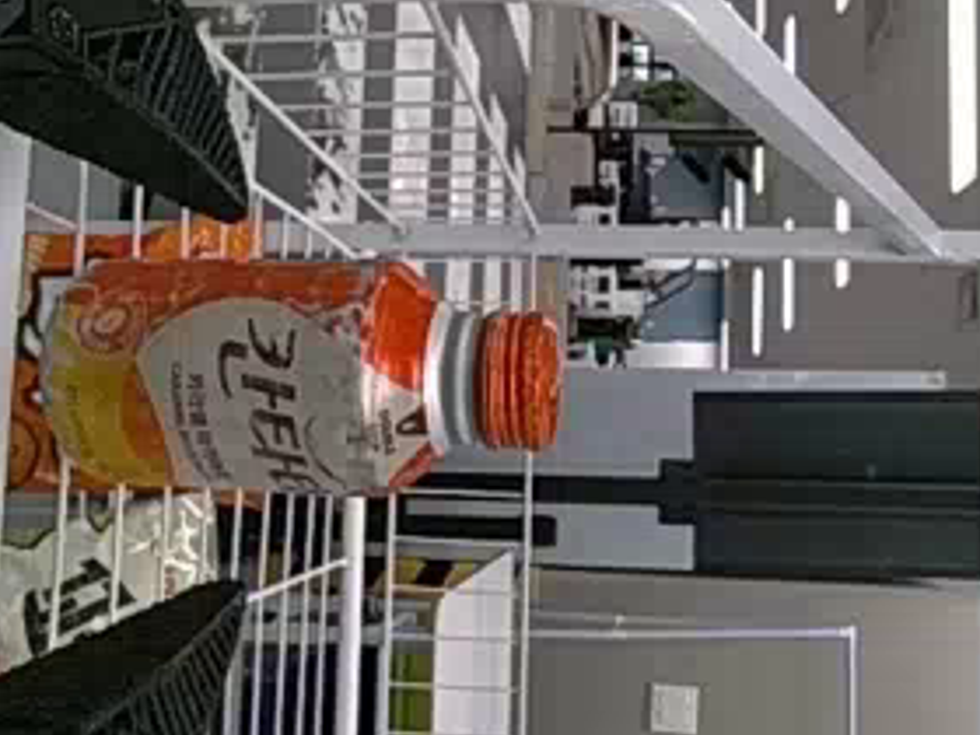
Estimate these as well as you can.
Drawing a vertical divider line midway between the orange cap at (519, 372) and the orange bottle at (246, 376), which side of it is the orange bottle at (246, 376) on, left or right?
left
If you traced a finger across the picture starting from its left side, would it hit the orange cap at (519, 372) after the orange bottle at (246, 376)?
yes
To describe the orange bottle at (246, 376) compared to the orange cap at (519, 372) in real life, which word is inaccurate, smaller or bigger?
smaller
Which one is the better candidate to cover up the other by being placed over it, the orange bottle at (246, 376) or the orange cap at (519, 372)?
the orange bottle
